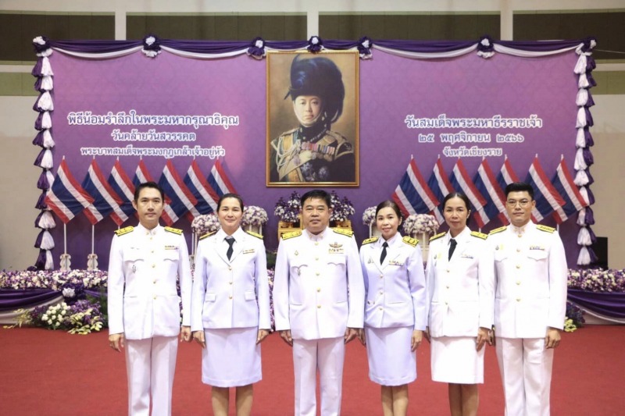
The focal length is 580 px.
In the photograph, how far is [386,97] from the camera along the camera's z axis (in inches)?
363

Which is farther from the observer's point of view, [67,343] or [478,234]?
[67,343]

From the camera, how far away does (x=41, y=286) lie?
7449 mm

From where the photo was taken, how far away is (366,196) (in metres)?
9.20

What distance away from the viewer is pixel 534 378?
3.17 metres

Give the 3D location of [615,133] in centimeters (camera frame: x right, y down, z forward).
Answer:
(513, -126, 988)

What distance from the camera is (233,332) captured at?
3.30 metres

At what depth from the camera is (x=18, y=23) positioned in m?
10.0

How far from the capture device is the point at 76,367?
5352 mm

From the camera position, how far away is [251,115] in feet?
30.3

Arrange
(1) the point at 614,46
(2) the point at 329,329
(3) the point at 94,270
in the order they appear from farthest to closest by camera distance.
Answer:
(1) the point at 614,46 → (3) the point at 94,270 → (2) the point at 329,329

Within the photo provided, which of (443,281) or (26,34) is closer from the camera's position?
(443,281)

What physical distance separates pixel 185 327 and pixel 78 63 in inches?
283

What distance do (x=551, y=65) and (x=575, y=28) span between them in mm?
1315

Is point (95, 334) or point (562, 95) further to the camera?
point (562, 95)

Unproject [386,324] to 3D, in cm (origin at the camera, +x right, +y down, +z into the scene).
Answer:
(41, 65, 327)

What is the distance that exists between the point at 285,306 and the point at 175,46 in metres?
6.91

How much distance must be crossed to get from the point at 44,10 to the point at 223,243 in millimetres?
8593

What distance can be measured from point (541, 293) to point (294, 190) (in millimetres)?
6139

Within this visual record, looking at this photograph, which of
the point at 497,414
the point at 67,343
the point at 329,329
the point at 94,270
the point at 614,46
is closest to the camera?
the point at 329,329

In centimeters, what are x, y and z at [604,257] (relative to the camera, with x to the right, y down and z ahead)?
(454, 78, 907)

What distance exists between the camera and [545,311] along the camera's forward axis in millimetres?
3221

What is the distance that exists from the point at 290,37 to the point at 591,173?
18.4 ft
